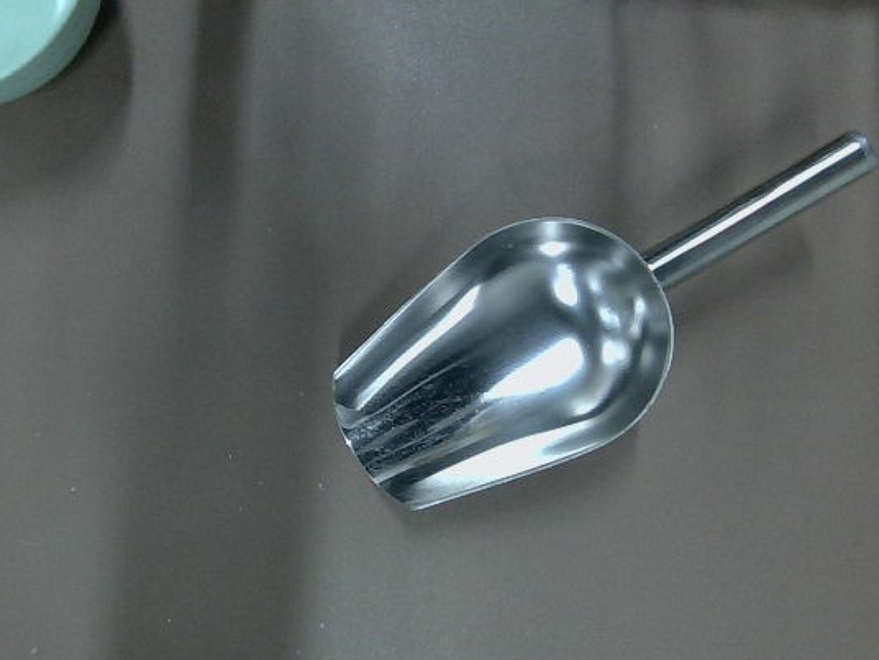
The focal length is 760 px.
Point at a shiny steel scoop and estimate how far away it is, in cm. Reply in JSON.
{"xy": [532, 352], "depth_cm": 31.7}
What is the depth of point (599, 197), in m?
0.343
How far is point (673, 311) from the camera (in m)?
0.341
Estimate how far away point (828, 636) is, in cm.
33.4
